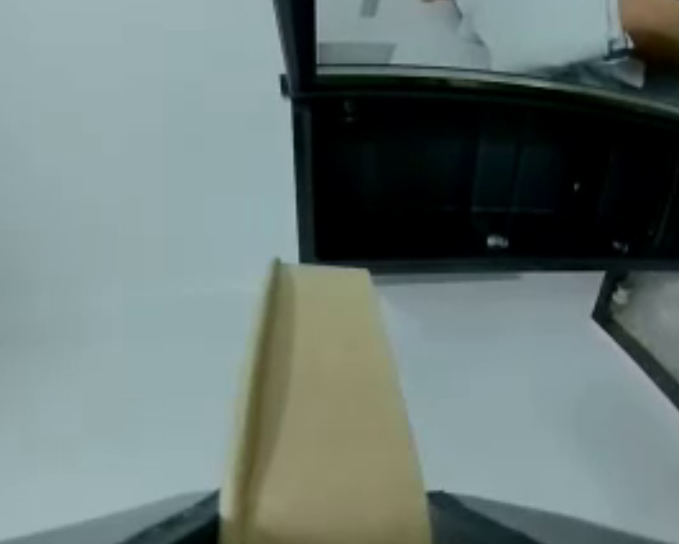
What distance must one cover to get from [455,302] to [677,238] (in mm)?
669

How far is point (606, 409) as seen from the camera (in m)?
0.900

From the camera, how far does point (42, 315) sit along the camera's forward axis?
1.199 meters

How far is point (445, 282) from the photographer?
4.048ft

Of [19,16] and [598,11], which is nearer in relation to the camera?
[598,11]

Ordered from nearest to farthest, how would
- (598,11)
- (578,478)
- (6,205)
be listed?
(598,11) < (578,478) < (6,205)

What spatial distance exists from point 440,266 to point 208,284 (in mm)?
745

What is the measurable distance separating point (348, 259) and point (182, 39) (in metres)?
0.737

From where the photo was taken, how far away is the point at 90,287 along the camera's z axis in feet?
3.849

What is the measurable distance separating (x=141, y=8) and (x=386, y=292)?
3.540ft

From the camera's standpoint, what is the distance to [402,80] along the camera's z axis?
0.600 metres

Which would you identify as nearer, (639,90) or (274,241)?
(639,90)

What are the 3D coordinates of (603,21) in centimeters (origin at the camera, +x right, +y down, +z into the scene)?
(41.9, -40.8, 49.9)

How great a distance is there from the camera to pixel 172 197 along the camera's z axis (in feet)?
3.535

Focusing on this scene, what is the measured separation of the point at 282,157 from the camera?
1056 mm

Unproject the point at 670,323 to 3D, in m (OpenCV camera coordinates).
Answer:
(1.002, 0.132, 0.957)

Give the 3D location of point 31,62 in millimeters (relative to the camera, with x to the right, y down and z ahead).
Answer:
(-877, -629, 875)

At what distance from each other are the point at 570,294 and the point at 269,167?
1.062m

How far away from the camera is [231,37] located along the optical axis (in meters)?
0.919

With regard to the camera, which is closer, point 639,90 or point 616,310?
point 639,90

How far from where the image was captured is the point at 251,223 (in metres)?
1.127

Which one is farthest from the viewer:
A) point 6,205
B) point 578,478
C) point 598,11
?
point 6,205

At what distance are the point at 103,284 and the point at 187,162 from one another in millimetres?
521
